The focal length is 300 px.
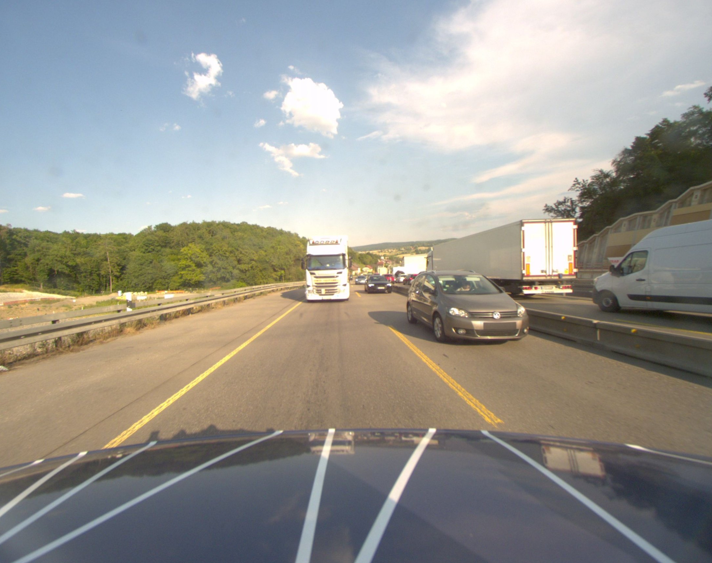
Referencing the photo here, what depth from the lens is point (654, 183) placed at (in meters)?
79.6

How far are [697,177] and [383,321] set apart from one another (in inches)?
3928

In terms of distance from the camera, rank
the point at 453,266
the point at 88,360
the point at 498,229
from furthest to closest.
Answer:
the point at 453,266 > the point at 498,229 > the point at 88,360

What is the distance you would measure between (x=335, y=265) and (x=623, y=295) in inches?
511

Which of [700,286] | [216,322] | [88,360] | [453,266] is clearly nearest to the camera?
[88,360]

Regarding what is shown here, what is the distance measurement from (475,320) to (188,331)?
832 cm

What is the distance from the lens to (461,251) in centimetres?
2204

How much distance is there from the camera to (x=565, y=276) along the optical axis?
50.0 ft

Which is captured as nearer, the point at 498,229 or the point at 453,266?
the point at 498,229

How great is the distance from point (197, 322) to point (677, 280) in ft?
48.8

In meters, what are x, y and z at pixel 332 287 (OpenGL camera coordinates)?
(-1.39, -0.30, -16.36)

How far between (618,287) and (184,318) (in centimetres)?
1580

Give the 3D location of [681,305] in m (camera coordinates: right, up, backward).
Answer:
(8.55, -0.63, -8.66)

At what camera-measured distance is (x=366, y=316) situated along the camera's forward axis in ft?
38.5

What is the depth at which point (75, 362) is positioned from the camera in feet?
19.2

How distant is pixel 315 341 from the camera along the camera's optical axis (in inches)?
298

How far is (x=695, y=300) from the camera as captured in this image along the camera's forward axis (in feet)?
27.5

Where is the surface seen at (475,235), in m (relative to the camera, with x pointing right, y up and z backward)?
(7.53, 2.98, -19.89)

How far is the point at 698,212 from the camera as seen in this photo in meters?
45.9

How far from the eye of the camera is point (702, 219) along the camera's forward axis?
45325 millimetres

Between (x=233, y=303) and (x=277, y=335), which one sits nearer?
(x=277, y=335)

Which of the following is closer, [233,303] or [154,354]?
[154,354]

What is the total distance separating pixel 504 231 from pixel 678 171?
94339mm
